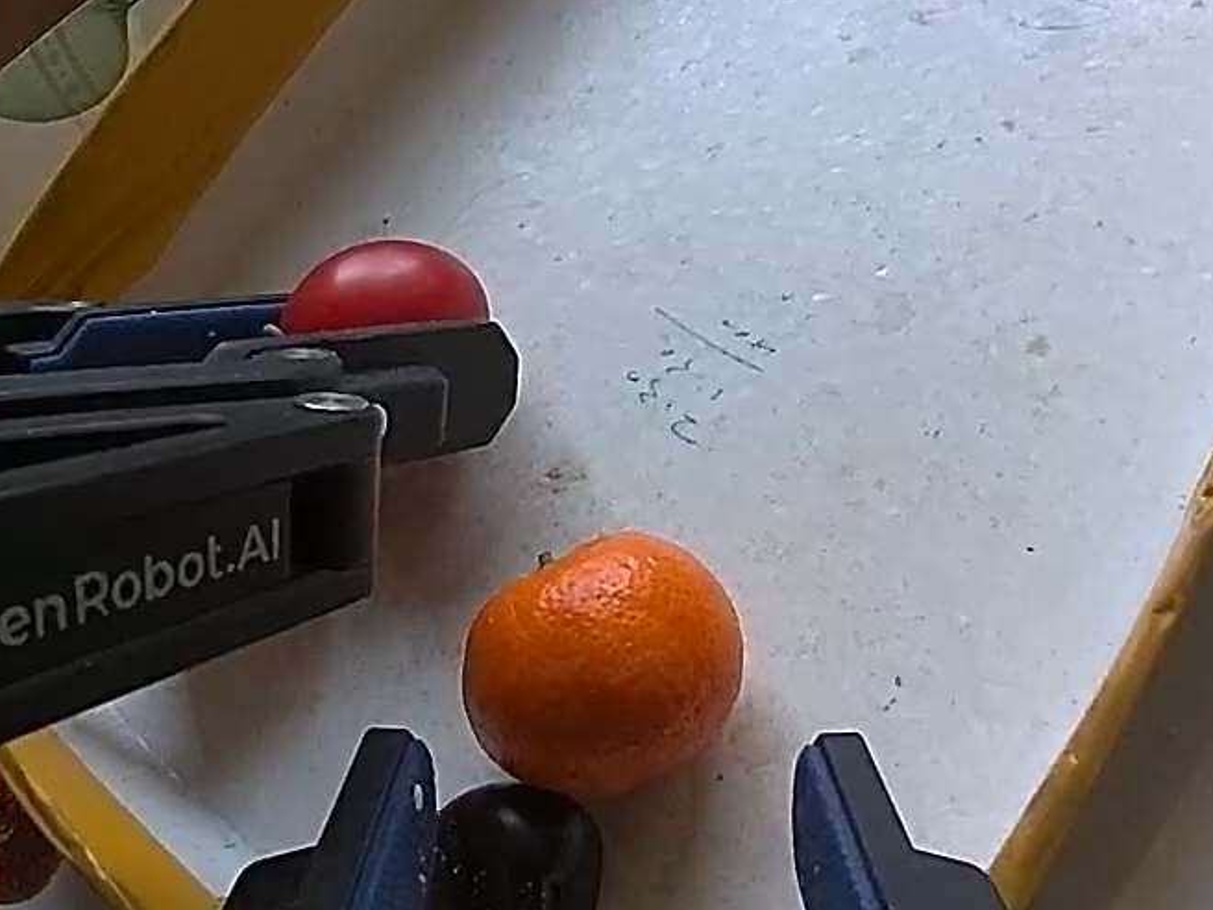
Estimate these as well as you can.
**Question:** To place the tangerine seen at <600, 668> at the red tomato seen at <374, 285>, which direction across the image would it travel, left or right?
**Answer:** Left.

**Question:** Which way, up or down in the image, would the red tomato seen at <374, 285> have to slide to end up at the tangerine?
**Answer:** Down.

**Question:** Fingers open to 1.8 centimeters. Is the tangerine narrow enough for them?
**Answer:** No.

